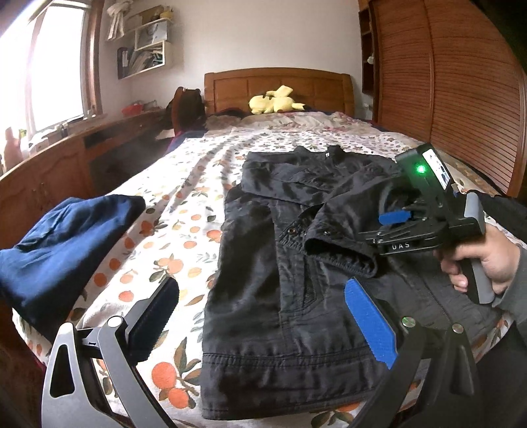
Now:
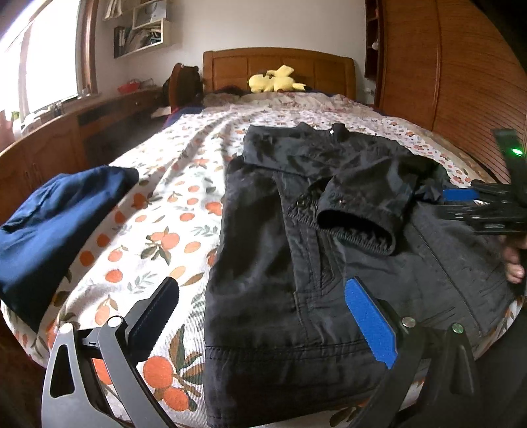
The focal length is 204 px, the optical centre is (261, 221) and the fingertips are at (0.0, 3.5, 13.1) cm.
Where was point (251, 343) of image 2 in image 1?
[239, 351]
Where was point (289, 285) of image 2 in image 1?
[275, 305]
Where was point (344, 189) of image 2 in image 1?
[331, 219]
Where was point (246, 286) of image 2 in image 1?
[238, 306]
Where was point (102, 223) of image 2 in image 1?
[113, 248]
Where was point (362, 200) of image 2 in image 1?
[348, 229]
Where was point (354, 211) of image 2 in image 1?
[337, 241]
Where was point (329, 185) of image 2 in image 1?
[319, 214]
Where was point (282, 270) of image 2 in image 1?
[270, 293]
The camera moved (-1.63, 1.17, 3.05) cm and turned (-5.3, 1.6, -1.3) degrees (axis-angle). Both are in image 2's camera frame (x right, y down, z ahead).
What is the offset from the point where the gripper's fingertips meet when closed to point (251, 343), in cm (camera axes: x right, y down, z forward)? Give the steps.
In image 1: (239, 351)
Lens distortion: too large to triangulate
Depth by eye: about 10.8 cm
Right of the camera: about -0.7 cm
Down from the camera: about 7.4 cm
From the fingertips = (right, down, depth) - fingertips = (-0.7, 7.4, 10.8) - (0.0, 3.5, 13.1) = (-0.7, 3.9, -2.3) cm
Between the fingers? no
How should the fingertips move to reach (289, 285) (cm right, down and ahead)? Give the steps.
In image 1: (275, 305)
Lens distortion: small
With the camera's turn undone = (275, 305) rotated by (5.3, -1.6, 1.3) degrees = (267, 284)
Shift in x = 267 - 289 = -22 px
Pixels from centre = 267 - 261 = 6 px
Depth = (focal length * move right - pixels from centre * move ahead) / shift = (204 * (-1.63) - 6 * 3.05) / (-22) = (-332.52 - 18.3) / (-22) = -350.82 / (-22) = 15.9 cm
Right of the camera: about 2.2 cm
Down from the camera: about 5.2 cm
From the fingertips = (right, down, depth) - fingertips = (2.2, 5.2, 15.9) - (0.0, 3.5, 13.1) = (2.2, 1.7, 2.8) cm
Between the fingers? no
